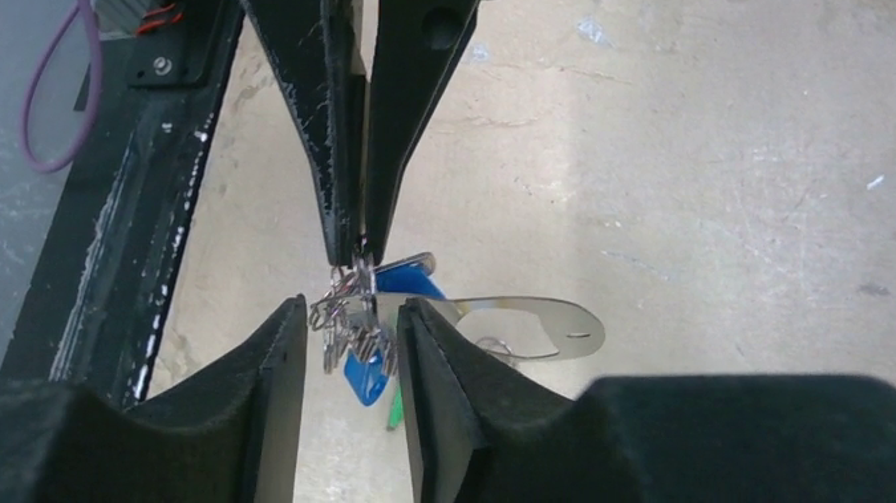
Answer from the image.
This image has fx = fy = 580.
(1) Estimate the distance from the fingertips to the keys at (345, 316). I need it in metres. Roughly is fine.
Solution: 0.02m
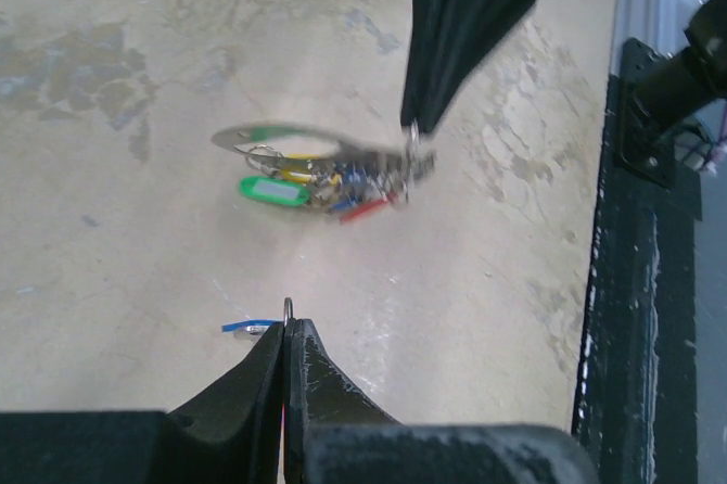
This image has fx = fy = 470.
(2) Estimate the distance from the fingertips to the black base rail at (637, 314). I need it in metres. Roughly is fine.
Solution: 0.39m
